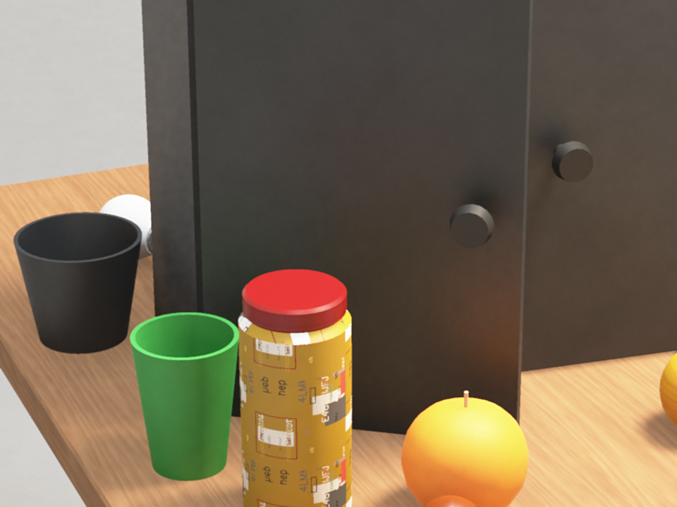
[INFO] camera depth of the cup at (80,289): 5.0ft
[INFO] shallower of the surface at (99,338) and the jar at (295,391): The jar at (295,391)
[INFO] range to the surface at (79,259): 5.3ft
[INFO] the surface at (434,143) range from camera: 4.5ft
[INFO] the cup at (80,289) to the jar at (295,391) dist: 1.0ft
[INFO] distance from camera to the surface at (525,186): 4.5ft
